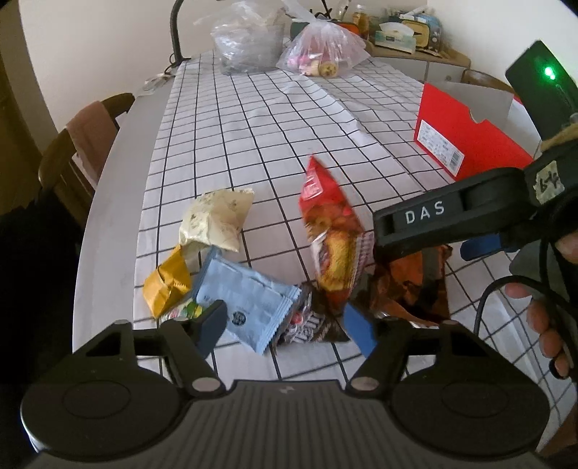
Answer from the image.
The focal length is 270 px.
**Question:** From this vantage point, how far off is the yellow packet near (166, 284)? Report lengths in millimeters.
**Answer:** 212 millimeters

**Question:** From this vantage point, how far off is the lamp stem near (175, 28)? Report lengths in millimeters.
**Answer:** 633 millimeters

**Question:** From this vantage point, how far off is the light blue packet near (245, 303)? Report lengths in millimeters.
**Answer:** 207 millimeters

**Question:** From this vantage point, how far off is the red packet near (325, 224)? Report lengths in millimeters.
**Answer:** 167 millimeters

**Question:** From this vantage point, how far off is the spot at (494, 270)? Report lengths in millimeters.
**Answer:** 232 millimeters

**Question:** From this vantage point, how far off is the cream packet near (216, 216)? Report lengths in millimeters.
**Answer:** 239 millimeters

